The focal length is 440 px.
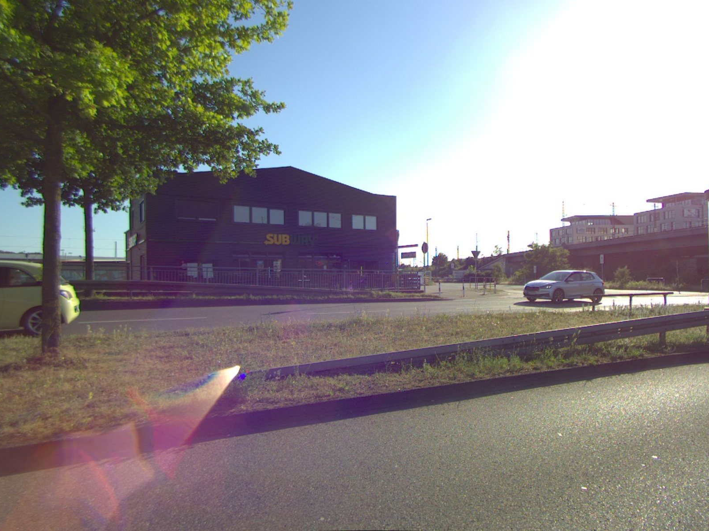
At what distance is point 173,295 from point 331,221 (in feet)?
57.6

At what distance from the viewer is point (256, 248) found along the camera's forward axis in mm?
29097

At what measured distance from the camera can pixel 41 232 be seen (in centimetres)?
595

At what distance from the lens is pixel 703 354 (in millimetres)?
7353

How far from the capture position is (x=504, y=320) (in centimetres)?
1053

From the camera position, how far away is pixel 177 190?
26415 millimetres

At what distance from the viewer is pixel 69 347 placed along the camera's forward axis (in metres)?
6.80

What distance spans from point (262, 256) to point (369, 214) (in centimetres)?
892

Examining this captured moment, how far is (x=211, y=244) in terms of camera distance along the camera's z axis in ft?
90.0

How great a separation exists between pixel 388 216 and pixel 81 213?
76.1 ft

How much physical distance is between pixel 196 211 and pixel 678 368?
25.7 m

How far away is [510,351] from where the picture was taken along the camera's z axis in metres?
6.39

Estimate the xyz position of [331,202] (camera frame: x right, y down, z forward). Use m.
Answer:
(-1.64, -4.37, 31.91)

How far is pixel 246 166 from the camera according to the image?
6773mm

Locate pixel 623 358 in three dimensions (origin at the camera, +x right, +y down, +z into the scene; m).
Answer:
(4.15, 1.38, 6.54)

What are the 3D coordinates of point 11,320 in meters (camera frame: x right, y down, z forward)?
(-6.56, 1.02, 8.65)

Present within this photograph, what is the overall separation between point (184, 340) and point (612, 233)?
75.6 m

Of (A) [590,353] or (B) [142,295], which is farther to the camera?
(B) [142,295]

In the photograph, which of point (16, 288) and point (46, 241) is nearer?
point (46, 241)

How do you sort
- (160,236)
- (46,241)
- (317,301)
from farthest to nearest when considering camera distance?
(160,236)
(317,301)
(46,241)

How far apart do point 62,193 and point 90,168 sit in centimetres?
943

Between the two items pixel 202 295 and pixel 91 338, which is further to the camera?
pixel 202 295

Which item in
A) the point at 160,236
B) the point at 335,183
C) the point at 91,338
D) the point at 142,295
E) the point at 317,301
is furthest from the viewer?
the point at 335,183
